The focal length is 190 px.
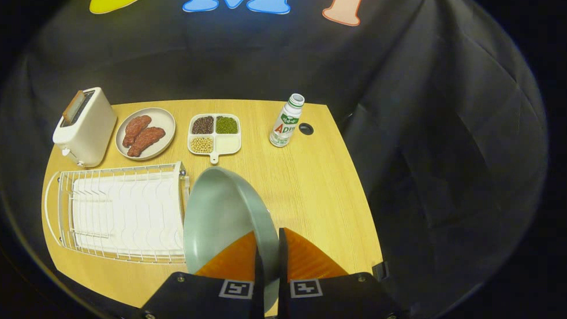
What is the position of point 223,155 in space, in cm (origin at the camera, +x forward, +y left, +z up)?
(51.3, 16.9, 1.4)

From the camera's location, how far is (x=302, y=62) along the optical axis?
26.36 inches

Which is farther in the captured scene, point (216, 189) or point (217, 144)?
point (217, 144)

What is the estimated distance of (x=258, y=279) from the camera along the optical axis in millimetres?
75

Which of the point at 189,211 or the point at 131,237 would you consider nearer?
the point at 189,211

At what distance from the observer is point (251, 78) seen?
2.276 feet

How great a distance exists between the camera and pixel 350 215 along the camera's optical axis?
1.702ft

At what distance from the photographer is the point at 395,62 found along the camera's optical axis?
2.055ft

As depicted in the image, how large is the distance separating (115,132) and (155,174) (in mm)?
274

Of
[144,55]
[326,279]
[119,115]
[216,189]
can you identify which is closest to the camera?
[326,279]

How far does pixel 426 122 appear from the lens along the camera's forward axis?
632 mm

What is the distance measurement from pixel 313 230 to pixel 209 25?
77.3 centimetres

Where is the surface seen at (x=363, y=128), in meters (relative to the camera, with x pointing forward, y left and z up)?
(0.909, -0.416, 0.181)

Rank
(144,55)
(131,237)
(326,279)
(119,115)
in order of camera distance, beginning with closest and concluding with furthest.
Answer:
(326,279) → (131,237) → (144,55) → (119,115)

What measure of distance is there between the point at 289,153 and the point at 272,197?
0.565 feet

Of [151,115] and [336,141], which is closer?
[151,115]

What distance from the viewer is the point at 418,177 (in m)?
0.73

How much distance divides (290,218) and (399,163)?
0.67 m

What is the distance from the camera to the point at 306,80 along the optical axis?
767 mm

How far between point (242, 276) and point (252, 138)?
0.52 m

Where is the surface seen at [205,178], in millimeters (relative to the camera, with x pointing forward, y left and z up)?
(214, 93, -26)

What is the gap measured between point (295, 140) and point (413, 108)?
0.57 meters

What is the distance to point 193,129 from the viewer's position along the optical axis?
1.705 feet
